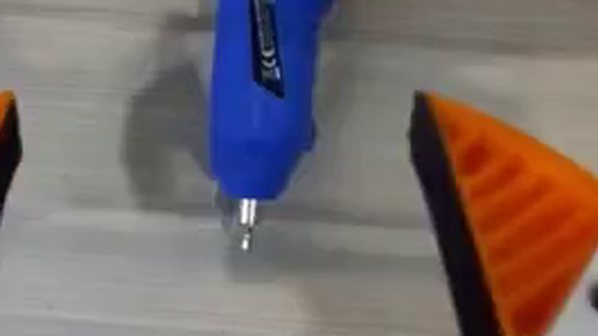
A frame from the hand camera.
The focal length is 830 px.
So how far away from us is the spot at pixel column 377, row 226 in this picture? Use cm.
41 centimetres
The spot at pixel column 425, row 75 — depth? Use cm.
40 centimetres
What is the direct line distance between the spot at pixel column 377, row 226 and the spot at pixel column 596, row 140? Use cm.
11 centimetres
